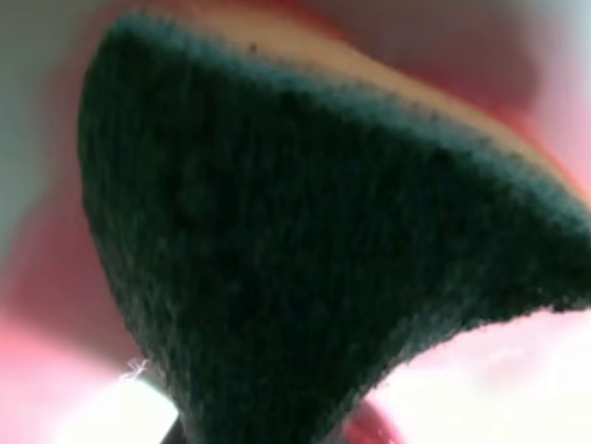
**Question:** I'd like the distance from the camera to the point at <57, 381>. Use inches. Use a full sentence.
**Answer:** From the viewpoint of this photo, the point at <57, 381> is 3.8 inches away.

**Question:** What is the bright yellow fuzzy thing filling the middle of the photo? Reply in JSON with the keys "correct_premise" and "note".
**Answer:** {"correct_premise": false, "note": "The fuzzy thing in the middle is not bright yellow; it is a very dark, blackish green."}

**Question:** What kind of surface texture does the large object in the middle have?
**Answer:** Fuzzy, like felt or fabric

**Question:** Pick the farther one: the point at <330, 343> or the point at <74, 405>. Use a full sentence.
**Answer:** Checking the point at <330, 343> against the point at <74, 405>, the farther from the camera turns out to be the point at <74, 405>.

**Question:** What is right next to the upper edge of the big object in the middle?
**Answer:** A blurry orange-tan strip

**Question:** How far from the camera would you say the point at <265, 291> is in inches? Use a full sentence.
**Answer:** From the look of it, the point at <265, 291> is 2.6 inches from the camera.

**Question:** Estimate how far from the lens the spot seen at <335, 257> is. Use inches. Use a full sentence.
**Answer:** The image puts the spot seen at <335, 257> at a depth of 2.7 inches.

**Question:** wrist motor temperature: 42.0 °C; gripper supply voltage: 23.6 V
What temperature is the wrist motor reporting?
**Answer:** The wrist motor is reporting 42.0 °C.

